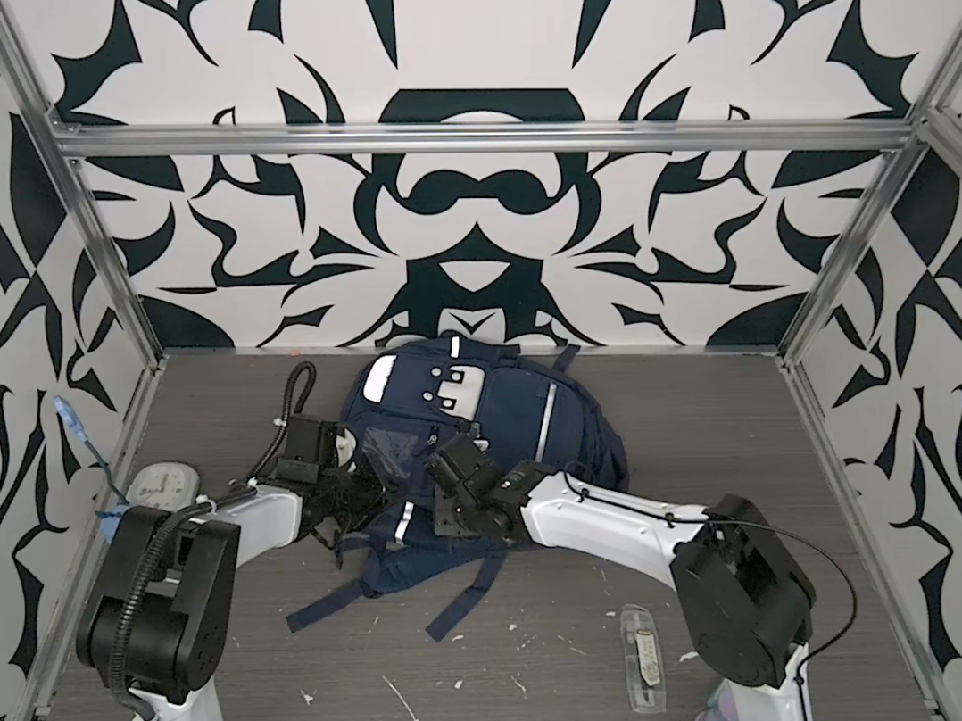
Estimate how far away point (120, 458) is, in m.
1.151
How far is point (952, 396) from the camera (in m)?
0.896
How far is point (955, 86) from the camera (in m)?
0.886
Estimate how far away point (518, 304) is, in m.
1.213
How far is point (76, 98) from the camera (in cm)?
92.0
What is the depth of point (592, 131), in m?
0.970
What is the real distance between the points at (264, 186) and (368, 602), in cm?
64.1
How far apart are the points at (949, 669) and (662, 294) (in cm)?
70.0
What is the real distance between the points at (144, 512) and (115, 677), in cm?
12.6
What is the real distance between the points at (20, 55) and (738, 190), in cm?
101.8
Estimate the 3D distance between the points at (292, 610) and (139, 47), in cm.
76.4
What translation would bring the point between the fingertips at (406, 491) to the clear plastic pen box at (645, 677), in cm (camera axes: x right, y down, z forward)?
30.8, 22.4, -11.9
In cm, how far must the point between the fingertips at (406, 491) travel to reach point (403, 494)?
2.1
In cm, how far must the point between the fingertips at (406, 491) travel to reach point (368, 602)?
16.3
